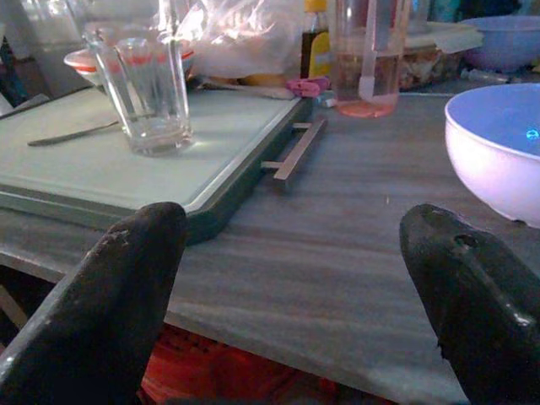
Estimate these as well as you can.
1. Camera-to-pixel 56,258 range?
Approximately 22.1 centimetres.
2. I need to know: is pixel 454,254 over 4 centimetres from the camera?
Yep.
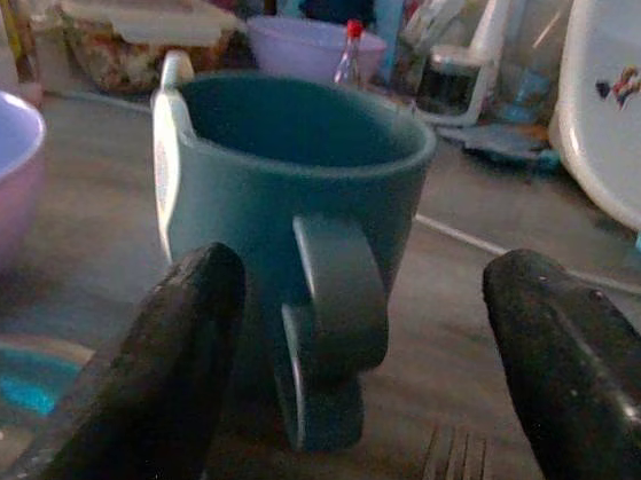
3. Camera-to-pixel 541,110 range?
Approximately 49.1 centimetres.
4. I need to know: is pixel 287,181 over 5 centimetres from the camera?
Yep.
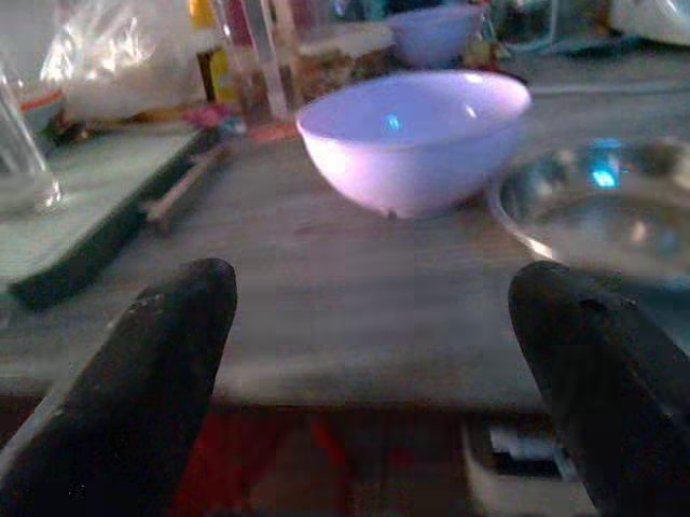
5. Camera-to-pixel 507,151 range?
Approximately 23.6 centimetres.
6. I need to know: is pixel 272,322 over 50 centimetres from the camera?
Nope.
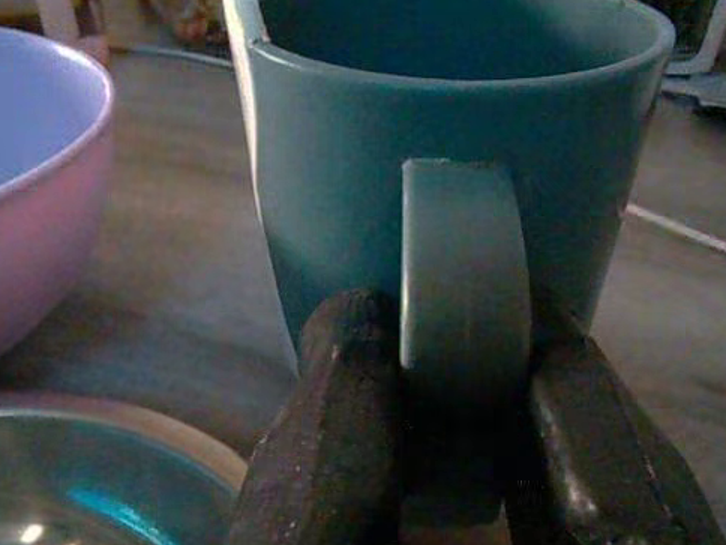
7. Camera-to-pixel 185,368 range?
Approximately 17.2 centimetres.
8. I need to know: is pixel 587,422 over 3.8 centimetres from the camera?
Yep.
